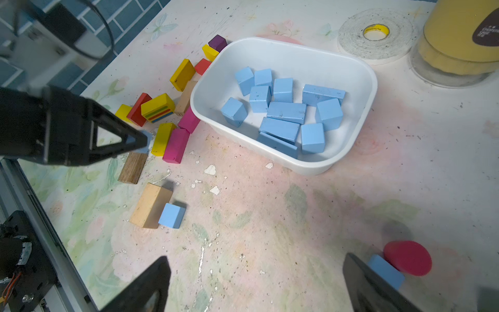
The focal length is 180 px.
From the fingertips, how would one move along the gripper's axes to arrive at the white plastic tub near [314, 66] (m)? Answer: The white plastic tub near [314, 66] is 0.095 meters to the right, 0.089 meters up and 0.247 meters forward.
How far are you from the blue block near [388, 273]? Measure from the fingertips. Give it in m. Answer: Roughly 0.180 meters.
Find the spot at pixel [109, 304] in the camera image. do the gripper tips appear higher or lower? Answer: The gripper tips are higher in the camera image.
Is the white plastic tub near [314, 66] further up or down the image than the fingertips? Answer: In the image, the white plastic tub near [314, 66] appears further up.
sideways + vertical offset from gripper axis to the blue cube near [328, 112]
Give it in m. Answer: 0.107 meters to the right and 0.035 meters up, roughly.
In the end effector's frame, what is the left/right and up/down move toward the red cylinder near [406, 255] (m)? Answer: The in-plane displacement from the gripper axis to the red cylinder near [406, 255] amounts to 0.154 meters to the right and 0.069 meters down.
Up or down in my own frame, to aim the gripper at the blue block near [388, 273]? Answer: In the gripper's frame, the vertical direction toward the blue block near [388, 273] is down.
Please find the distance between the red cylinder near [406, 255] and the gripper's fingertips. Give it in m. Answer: 0.178 meters.
